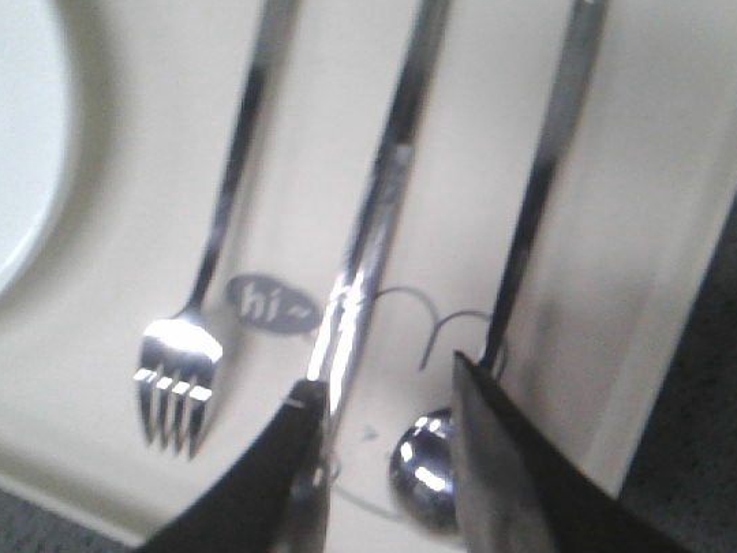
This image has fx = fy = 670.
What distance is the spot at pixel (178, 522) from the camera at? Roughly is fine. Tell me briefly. 0.07 m or so.
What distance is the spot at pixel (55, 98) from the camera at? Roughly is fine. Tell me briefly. 0.21 m or so.
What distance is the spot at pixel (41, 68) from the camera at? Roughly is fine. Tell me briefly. 0.21 m or so.
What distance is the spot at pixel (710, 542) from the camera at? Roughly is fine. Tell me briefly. 0.20 m or so.
